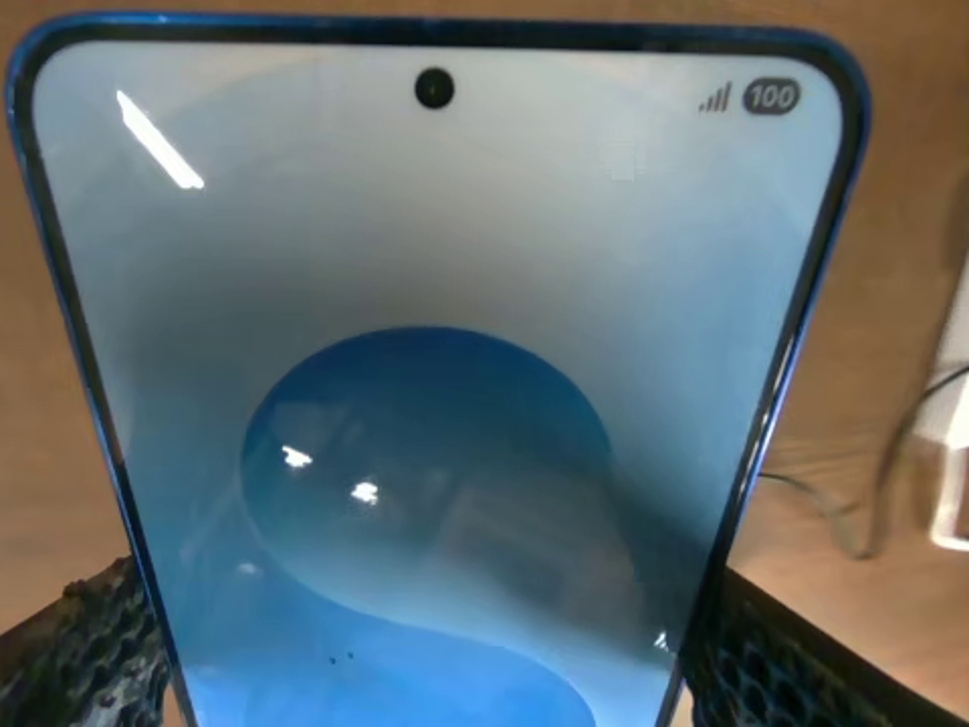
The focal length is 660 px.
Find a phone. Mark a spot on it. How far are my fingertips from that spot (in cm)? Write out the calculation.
Where the fingertips would meet: at (434, 597), depth: about 9.5 cm
Phone: at (437, 241), depth: about 6.6 cm
Forward = object depth - fingertip depth = 6.6 - 9.5 = -2.9 cm
Right of the fingertips: about 0.1 cm
Down from the fingertips: about -4.6 cm
Straight-line distance = sqrt(forward^2 + right^2 + down^2) = sqrt((-2.9)^2 + 0.1^2 + (-4.6)^2) = 5.4 cm
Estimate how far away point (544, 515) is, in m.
0.082
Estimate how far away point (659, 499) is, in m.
0.081
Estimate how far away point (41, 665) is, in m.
0.070
